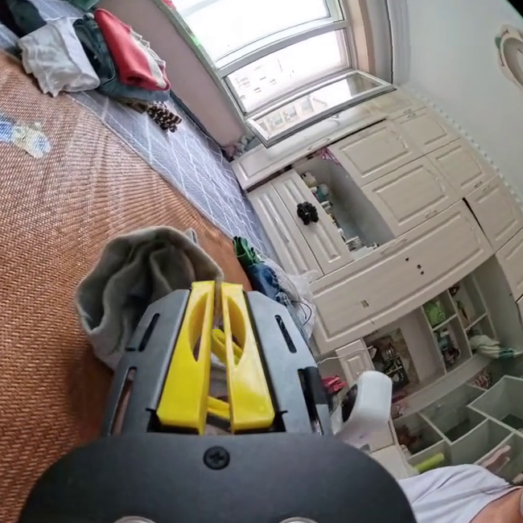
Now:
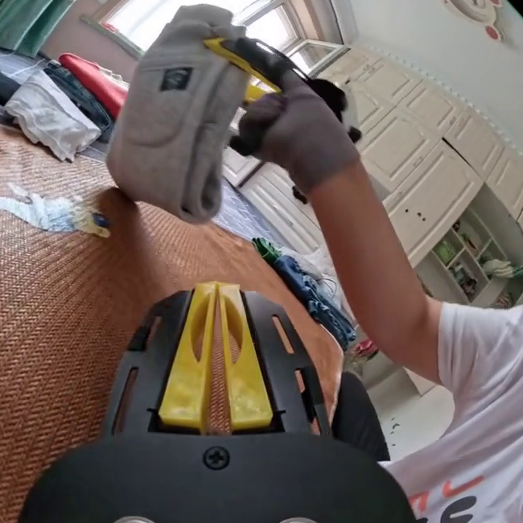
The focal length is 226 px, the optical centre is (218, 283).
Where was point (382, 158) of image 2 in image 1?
[396, 202]
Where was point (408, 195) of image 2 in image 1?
[412, 245]
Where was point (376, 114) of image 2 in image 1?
[402, 157]
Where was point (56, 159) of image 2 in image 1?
[39, 91]
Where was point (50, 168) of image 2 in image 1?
[27, 95]
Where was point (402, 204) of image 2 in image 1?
[404, 252]
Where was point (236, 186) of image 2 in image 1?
[244, 189]
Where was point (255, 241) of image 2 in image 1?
[236, 240]
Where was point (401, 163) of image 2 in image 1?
[414, 211]
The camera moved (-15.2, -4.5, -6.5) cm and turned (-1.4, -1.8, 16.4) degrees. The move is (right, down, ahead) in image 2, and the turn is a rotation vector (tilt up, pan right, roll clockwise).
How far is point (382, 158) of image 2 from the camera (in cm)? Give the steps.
Same point in image 1: (396, 202)
Lens distortion: too large to triangulate
Depth ≈ 167.4 cm
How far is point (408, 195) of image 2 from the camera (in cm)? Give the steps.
Same point in image 1: (412, 245)
Lens distortion: too large to triangulate
Depth ≈ 156.0 cm
